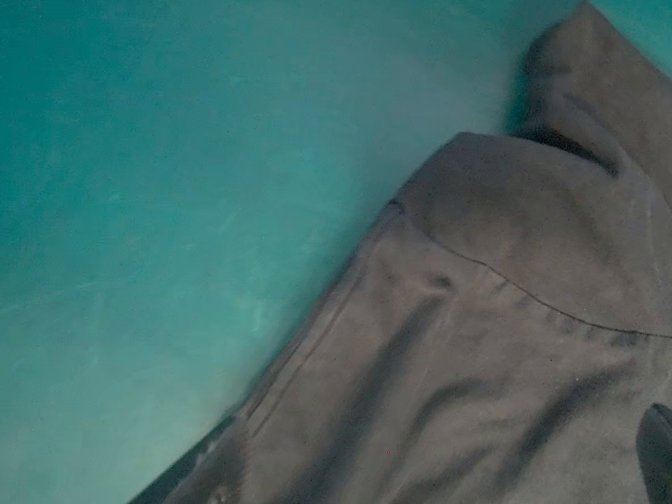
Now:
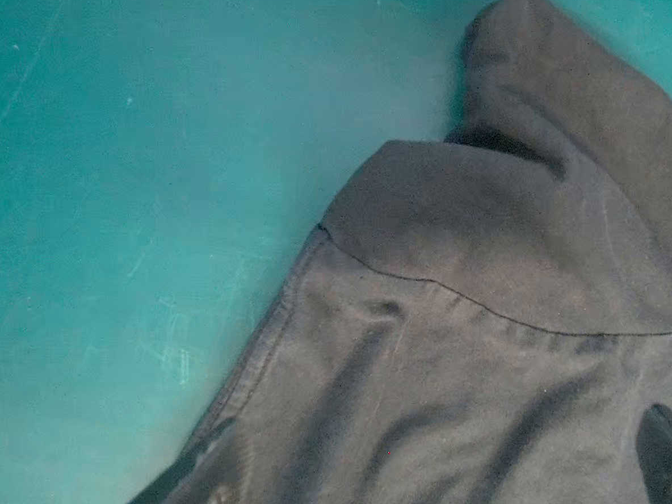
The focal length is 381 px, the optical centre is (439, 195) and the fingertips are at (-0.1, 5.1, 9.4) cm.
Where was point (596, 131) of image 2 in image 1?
[644, 143]
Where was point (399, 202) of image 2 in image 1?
[466, 186]
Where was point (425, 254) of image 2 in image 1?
[481, 237]
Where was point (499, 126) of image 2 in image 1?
[559, 128]
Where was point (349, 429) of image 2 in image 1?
[400, 387]
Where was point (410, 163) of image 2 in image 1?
[480, 152]
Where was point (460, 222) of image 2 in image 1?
[517, 210]
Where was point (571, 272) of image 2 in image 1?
[612, 268]
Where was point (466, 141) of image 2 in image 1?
[530, 138]
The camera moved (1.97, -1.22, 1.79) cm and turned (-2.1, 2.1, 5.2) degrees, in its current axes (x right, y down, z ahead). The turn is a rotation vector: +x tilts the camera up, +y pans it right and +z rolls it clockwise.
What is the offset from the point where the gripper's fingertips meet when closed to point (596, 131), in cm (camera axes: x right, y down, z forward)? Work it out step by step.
In image 1: (644, 143)
Lens distortion: small
With the camera's turn undone = (644, 143) rotated by (2.1, -2.1, -5.2) degrees = (622, 112)
Parallax in x = 622 - 596 = 26 px
Pixels from centre = 622 - 439 = 183 px
Depth = (focal length * move right - pixels from centre * move ahead) / parallax = (381 * 1.97 - 183 * 1.79) / 26 = (750.57 - 327.57) / 26 = 423 / 26 = 16.3 cm
Right of the camera = (x - centre x) * depth / focal length = (596 - 439) * 16.3 / 381 = 6.7 cm
Down from the camera = (y - centre y) * depth / focal length = (131 - 195) * 16.3 / 381 = -2.7 cm
From the fingertips = (right, down, depth) - fingertips = (6.7, -2.7, 16.3) - (-0.1, 5.1, 9.4) = (6.8, -7.8, 6.9) cm
Between the fingers? no
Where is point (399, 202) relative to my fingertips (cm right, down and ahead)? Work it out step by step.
In image 1: (466, 186)
Lens distortion: small
With the camera's turn undone = (466, 186) rotated by (2.1, -2.1, -5.2) degrees = (450, 170)
Parallax in x = 450 - 399 = 51 px
Pixels from centre = 450 - 439 = 11 px
Depth = (focal length * move right - pixels from centre * move ahead) / parallax = (381 * 1.97 - 11 * 1.79) / 51 = (750.57 - 19.69) / 51 = 730.88 / 51 = 14.3 cm
Right of the camera = (x - centre x) * depth / focal length = (399 - 439) * 14.3 / 381 = -1.5 cm
Down from the camera = (y - centre y) * depth / focal length = (202 - 195) * 14.3 / 381 = 0.3 cm
From the fingertips = (right, down, depth) - fingertips = (-1.5, 0.3, 14.3) - (-0.1, 5.1, 9.4) = (-1.4, -4.8, 4.9) cm
Between the fingers? no
